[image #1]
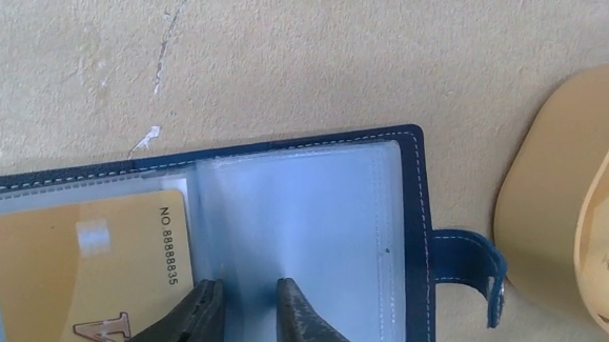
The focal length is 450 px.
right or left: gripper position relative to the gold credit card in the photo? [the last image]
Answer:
Right.
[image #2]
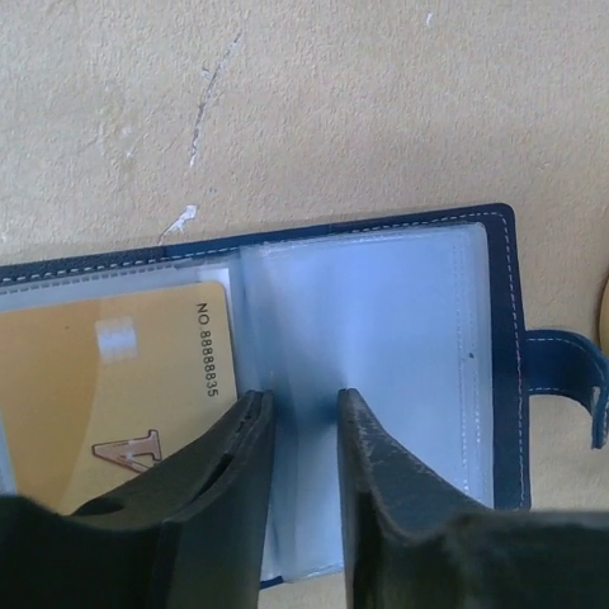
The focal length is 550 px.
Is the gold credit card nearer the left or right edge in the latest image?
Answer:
Left.
